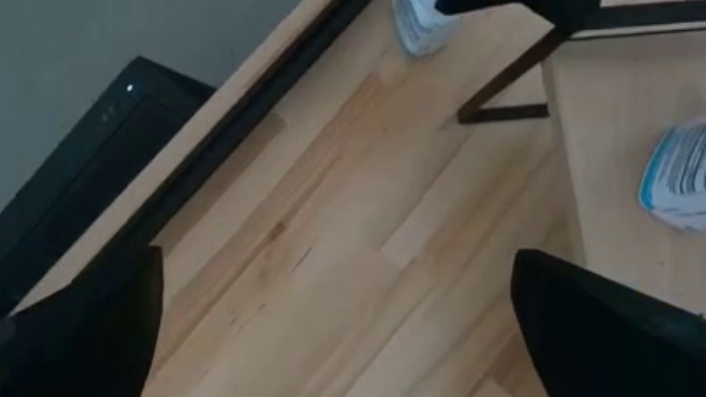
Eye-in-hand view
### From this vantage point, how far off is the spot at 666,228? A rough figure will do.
Close to 30 centimeters.

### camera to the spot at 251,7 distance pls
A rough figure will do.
I'd say 130 centimeters.

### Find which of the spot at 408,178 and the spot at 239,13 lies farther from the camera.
The spot at 239,13 sits farther back.

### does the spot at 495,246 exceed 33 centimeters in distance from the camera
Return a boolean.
True

